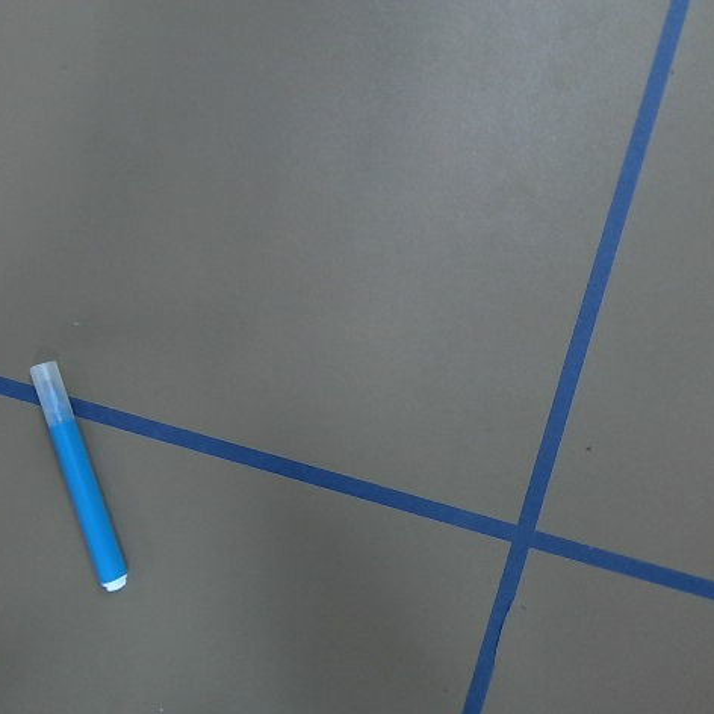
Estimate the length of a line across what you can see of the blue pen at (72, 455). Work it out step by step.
True size ≈ 13.4 cm
Edges: (42, 363), (117, 589)
Size in the image = sqrt((117 - 42)^2 + (589 - 363)^2) = 238 px
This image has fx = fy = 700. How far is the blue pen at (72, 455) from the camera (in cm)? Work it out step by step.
Depth = focal length * true size / size in the image = 700 * 13.4 / 238 = 39.4 cm
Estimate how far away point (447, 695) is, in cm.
39.3
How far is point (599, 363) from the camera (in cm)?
39.1
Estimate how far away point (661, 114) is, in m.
0.39
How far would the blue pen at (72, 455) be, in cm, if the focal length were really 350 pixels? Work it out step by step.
Depth = focal length * true size / size in the image = 350 * 13.4 / 238 = 19.7 cm
